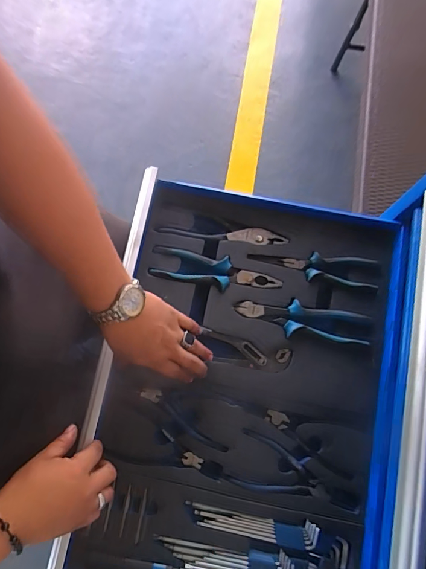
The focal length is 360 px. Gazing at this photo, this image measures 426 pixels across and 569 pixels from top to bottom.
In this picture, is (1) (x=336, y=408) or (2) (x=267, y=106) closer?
(1) (x=336, y=408)

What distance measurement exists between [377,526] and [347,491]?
5.8cm

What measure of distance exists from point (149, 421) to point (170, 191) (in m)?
0.361

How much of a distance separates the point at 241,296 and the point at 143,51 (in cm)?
152.4

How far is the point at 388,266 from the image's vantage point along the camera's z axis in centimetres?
58.2

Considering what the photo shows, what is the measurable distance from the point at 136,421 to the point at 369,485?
0.336 meters

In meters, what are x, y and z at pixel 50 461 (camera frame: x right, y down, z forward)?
(-0.184, 0.202, 0.373)

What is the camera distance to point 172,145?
1.531m

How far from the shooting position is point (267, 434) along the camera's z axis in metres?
0.505

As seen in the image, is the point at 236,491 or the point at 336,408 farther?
the point at 336,408

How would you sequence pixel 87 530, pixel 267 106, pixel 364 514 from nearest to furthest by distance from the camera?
1. pixel 87 530
2. pixel 364 514
3. pixel 267 106

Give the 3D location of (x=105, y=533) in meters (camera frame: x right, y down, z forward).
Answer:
(-0.145, 0.341, 0.444)

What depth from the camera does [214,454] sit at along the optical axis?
1.599 ft

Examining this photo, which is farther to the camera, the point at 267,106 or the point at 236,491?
the point at 267,106

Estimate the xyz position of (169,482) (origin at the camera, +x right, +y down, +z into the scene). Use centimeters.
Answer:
(-5.9, 27.3, 46.6)

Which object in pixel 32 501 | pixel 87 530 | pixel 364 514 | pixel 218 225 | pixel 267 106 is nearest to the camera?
pixel 32 501

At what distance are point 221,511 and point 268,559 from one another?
8.4 centimetres

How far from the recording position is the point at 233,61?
67.27 inches

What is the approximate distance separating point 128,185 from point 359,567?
1318mm

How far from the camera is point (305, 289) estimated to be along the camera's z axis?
57.2 cm

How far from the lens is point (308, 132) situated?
5.348ft

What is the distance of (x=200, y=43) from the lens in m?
1.715

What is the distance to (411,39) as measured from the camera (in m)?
1.479
